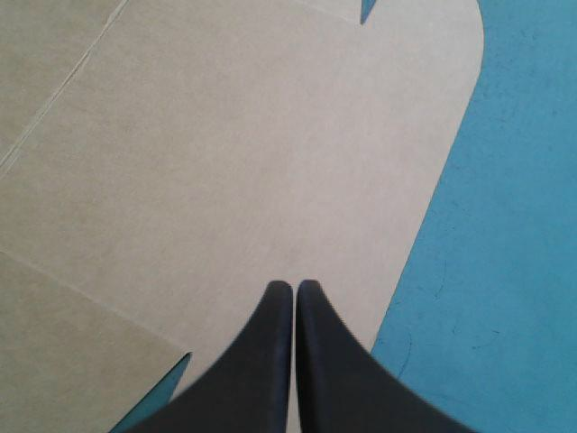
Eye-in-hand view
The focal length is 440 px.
- How far does pixel (449, 363) lie from the point of view of this shot? [cm]
= 28
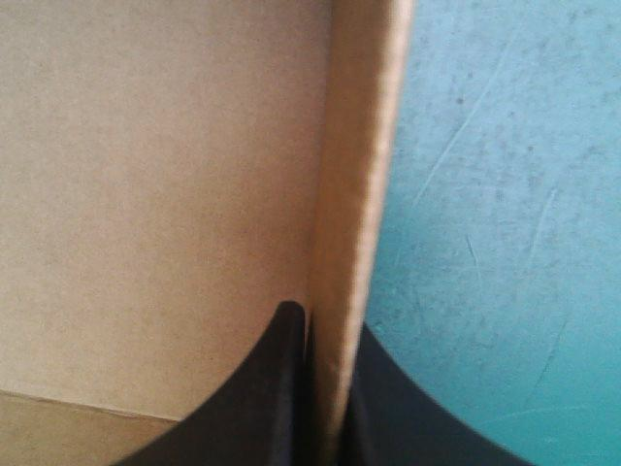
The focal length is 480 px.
- How far does pixel (588, 415) lie from the point of view of this shot? [cm]
= 19
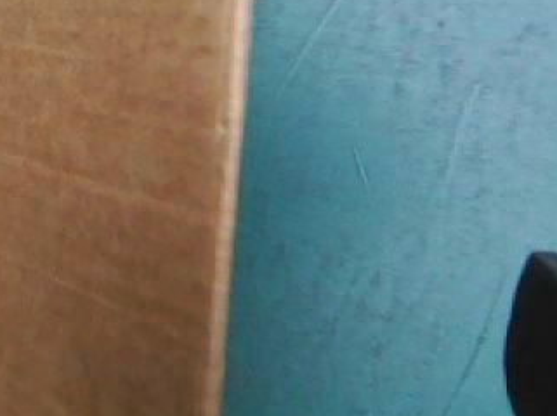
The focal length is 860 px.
- How far does pixel (342, 28) lie from the point of view of this shot? [cm]
= 23
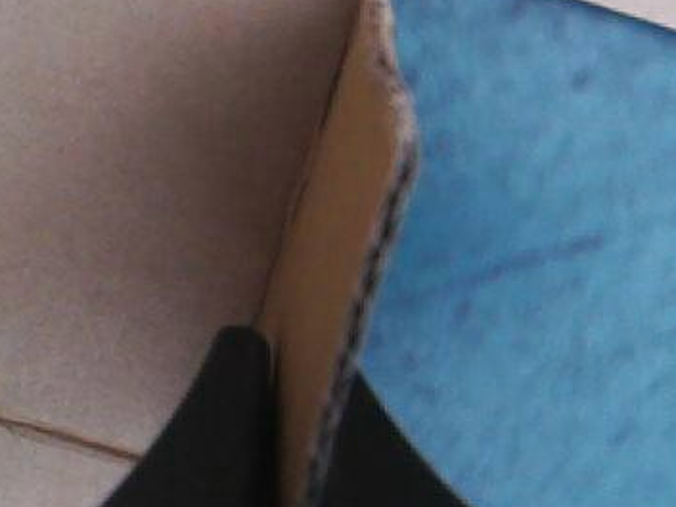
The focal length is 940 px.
- How far does pixel (282, 110) lie from the point of view of this shot? [cm]
= 15
